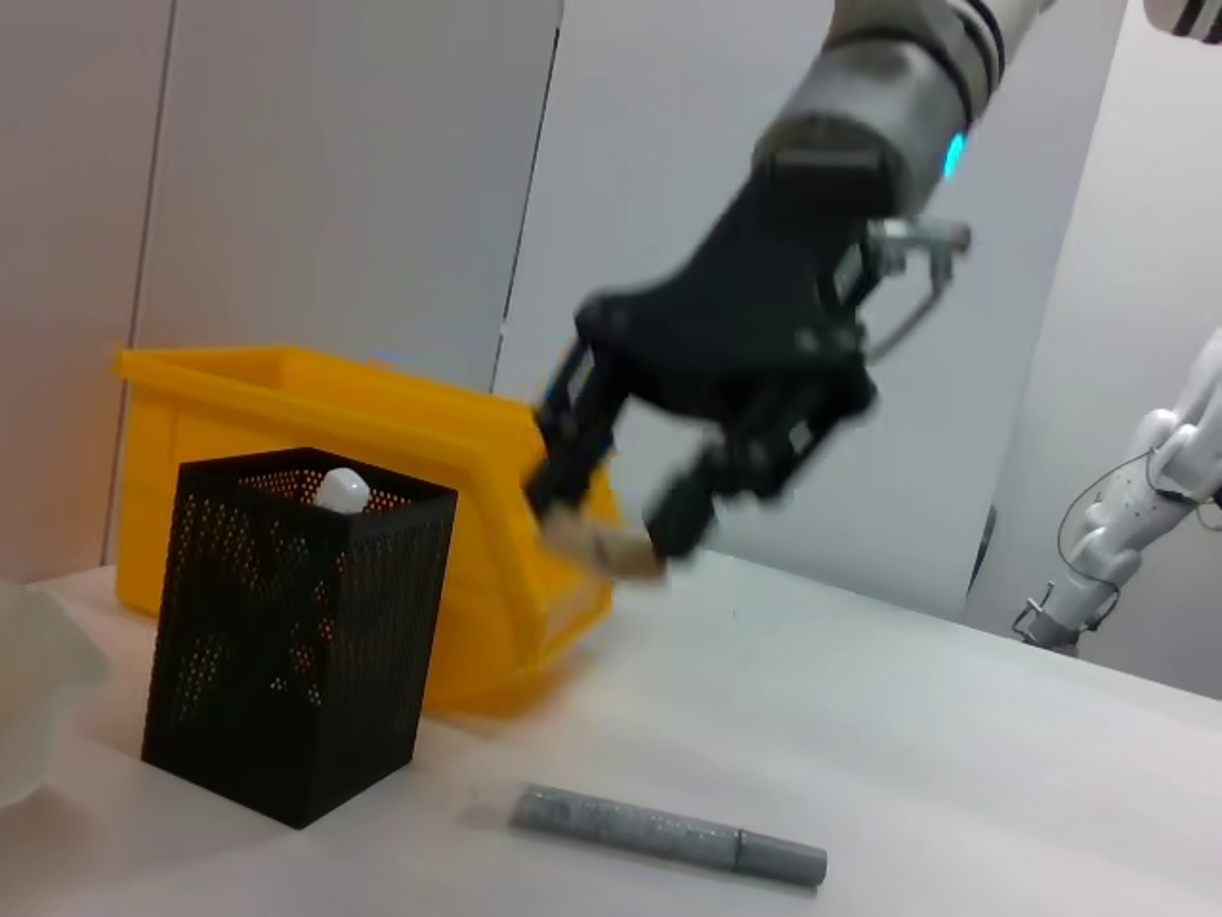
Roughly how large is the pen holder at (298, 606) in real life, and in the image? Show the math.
Real size ~ 13.7 cm
Edges: (266, 814), (323, 454)
Size in the image = sqrt((323 - 266)**2 + (814 - 454)**2) = 364 px
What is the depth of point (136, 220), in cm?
56.4
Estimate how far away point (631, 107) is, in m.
0.905
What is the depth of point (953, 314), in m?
0.849
